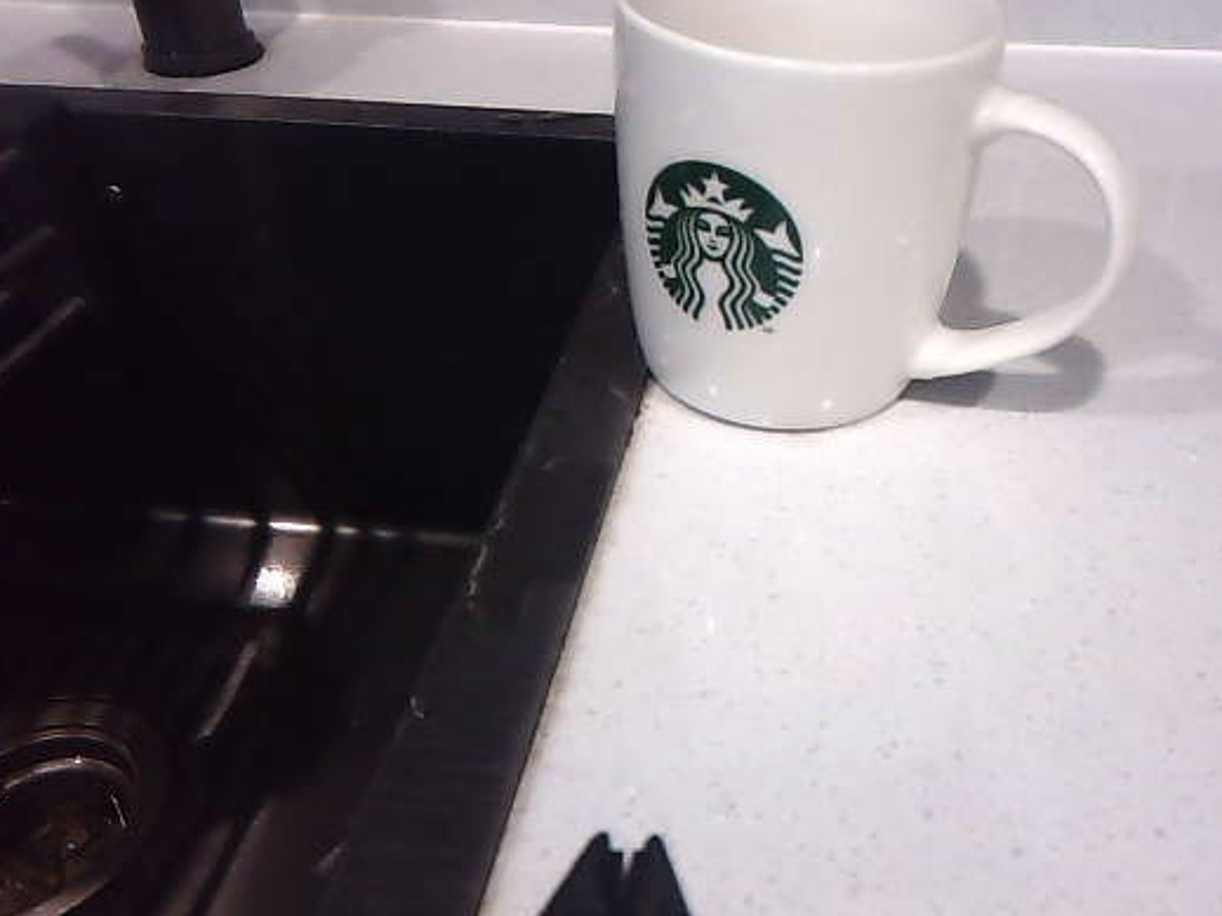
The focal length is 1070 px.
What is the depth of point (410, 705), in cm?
20.0
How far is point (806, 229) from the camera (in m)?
0.228
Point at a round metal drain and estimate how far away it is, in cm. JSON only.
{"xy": [69, 782], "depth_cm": 44.0}
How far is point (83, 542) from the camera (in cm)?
51.9
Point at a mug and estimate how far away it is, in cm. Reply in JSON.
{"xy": [811, 100], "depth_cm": 20.9}
